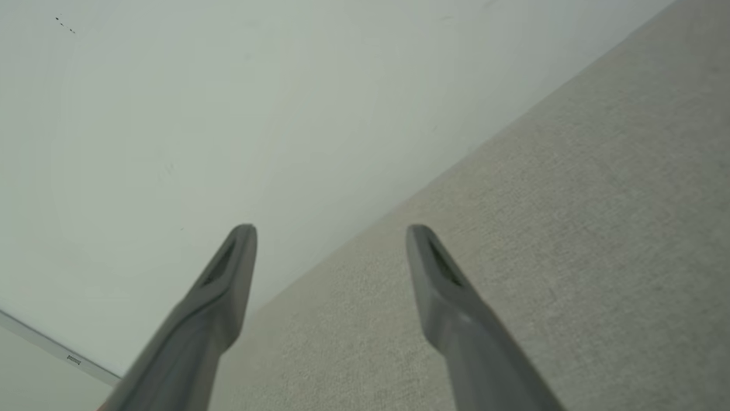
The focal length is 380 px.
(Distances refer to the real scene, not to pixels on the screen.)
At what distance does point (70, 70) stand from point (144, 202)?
0.863ft

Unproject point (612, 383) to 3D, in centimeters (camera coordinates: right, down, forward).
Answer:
(11.6, 8.4, 18.4)

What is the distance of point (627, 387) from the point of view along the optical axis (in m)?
0.179

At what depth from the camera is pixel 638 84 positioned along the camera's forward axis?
316 mm

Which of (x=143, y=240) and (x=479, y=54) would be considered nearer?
(x=479, y=54)

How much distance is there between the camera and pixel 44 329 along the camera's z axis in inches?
36.60

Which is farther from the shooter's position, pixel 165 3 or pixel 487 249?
pixel 165 3

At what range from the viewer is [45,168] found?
2.237 ft

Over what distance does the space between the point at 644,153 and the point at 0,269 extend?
4.053 feet

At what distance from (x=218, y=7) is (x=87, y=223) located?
0.540m

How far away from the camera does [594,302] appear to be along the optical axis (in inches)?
8.49

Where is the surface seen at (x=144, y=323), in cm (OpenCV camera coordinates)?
(-55.6, 29.9, 89.4)

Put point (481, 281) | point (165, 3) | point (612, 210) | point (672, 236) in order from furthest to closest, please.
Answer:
point (165, 3) > point (481, 281) > point (612, 210) > point (672, 236)

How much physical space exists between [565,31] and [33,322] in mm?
1351

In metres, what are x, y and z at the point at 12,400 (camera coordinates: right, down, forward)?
(-0.853, 0.475, 0.798)

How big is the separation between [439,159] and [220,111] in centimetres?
37.5

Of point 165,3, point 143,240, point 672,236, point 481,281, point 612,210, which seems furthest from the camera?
point 143,240

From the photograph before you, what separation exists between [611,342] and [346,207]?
0.533m

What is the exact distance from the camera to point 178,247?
30.16 inches

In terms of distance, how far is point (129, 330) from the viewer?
0.910 m

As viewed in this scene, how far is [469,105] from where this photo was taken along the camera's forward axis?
1.977 ft

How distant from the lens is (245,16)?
0.546 metres

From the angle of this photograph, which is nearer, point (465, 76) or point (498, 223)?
point (498, 223)
